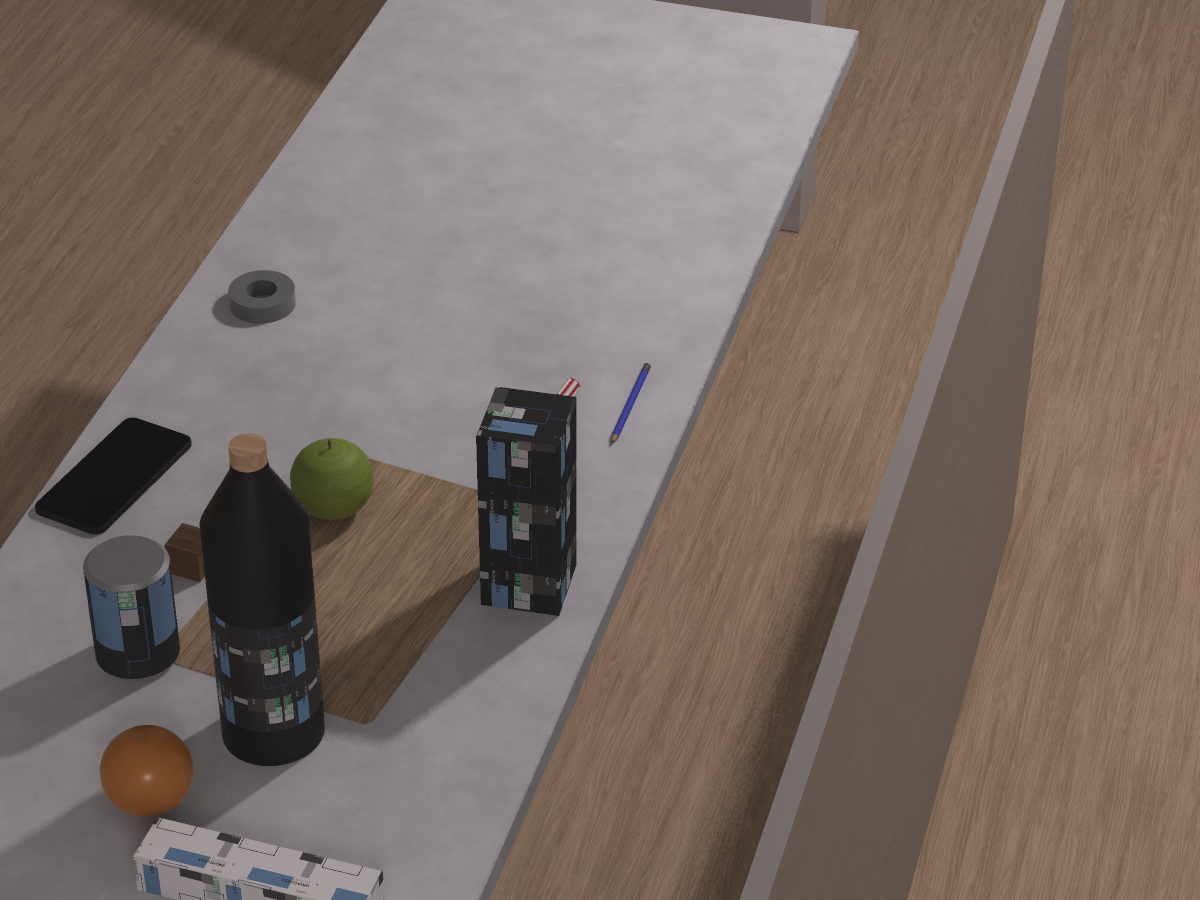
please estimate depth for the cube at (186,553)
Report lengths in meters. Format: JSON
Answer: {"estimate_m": 2.60}
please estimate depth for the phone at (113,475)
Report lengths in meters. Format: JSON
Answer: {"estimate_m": 2.72}
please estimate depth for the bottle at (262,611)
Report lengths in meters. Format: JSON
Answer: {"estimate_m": 2.32}
